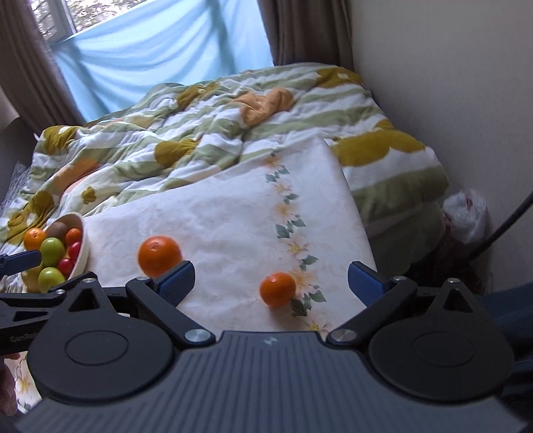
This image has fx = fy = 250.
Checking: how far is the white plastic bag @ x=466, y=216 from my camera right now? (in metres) I'd estimate 0.518 m.
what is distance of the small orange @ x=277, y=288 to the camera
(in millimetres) 227 mm or so.
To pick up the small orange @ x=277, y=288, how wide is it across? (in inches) 1.5 in, roughly.
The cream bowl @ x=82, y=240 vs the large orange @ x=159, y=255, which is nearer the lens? the large orange
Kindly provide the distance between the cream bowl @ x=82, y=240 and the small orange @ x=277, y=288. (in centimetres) Looks like 31.5 cm.
